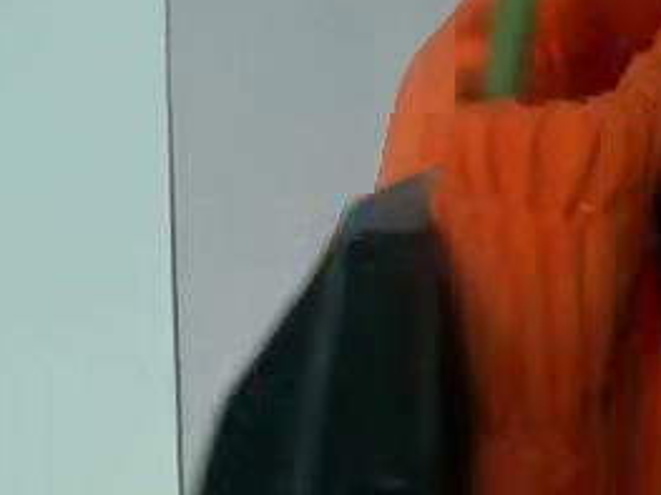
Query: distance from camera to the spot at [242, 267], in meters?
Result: Close to 0.323 meters.
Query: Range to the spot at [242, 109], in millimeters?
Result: Looks like 345 millimeters.
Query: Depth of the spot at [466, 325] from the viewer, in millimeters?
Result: The depth is 72 millimeters.
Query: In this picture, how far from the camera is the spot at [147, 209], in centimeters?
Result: The depth is 35.6 centimeters.
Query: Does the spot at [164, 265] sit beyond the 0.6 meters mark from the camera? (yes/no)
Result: No.
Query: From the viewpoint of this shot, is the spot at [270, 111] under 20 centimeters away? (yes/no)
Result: No.
